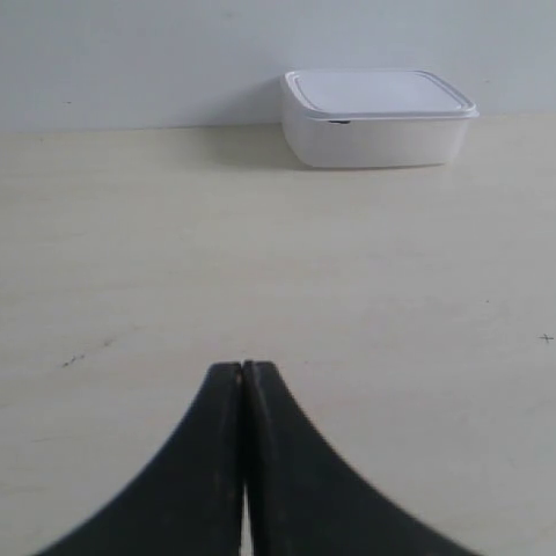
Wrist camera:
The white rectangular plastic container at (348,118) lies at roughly 54.7 cm from the camera.
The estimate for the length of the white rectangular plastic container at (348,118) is 18.9 cm.
